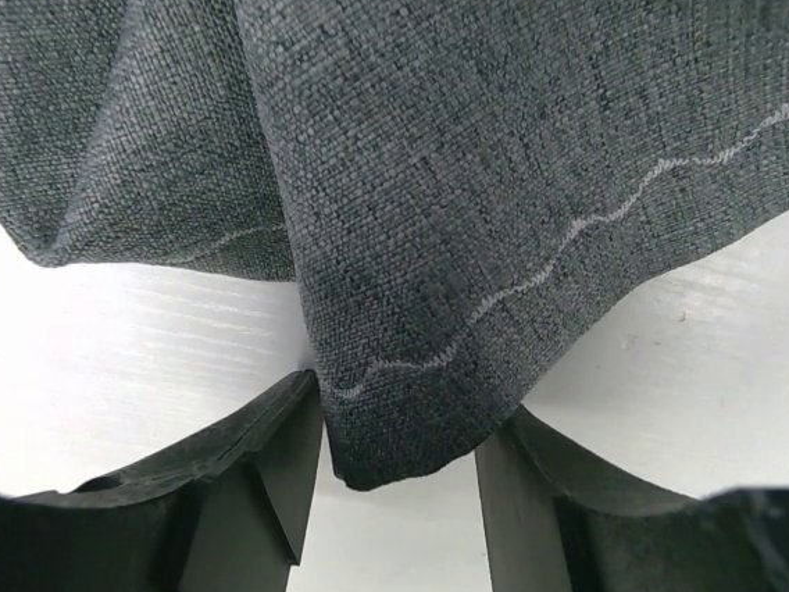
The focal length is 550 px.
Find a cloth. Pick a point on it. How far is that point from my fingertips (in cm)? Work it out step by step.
Where the fingertips would meet: pixel (394, 381), depth: about 15.0 cm
Cloth: pixel (468, 163), depth: about 8.7 cm
Forward = object depth - fingertip depth = 8.7 - 15.0 = -6.3 cm
Right of the fingertips: about 1.4 cm
Down from the fingertips: about -4.2 cm
Distance = sqrt(forward^2 + right^2 + down^2) = sqrt((-6.3)^2 + 1.4^2 + (-4.2)^2) = 7.7 cm
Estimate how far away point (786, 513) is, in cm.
3.3
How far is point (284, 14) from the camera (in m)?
0.075
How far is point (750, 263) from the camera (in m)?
0.131
